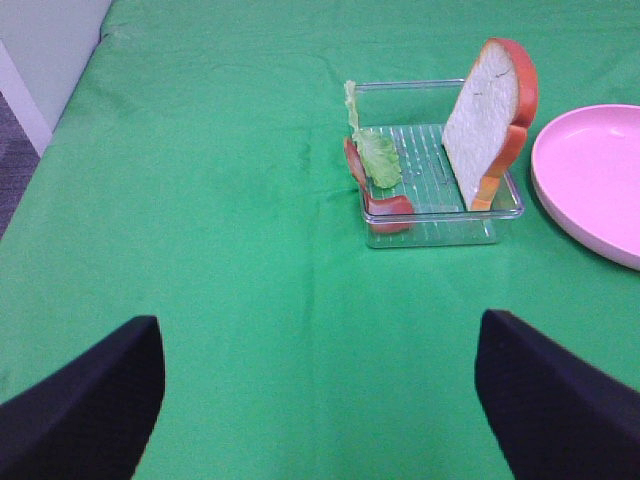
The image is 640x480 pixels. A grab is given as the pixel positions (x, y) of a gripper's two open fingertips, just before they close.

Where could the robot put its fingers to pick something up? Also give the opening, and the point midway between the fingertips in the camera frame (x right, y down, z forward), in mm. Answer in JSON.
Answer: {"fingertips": [[323, 168], [417, 168]], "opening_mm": 89, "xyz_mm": [50, -47, 469]}

